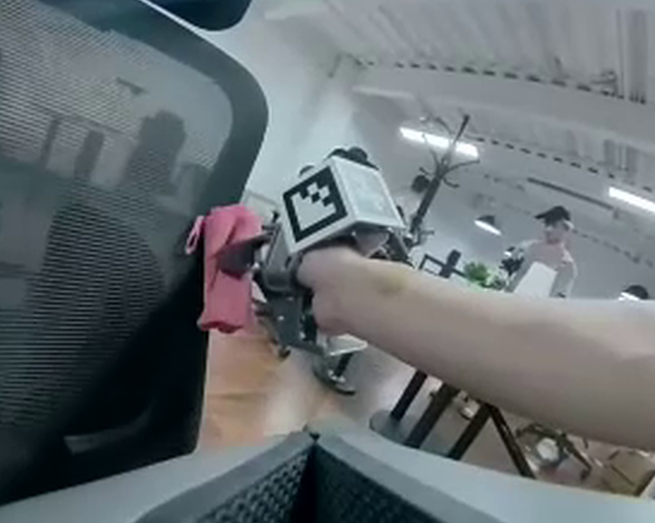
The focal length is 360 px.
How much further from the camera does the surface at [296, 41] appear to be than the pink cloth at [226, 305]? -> 365 centimetres
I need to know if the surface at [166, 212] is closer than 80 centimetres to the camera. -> yep
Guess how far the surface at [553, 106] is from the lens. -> 292 centimetres
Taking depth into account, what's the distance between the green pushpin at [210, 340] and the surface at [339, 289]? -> green pushpin not visible
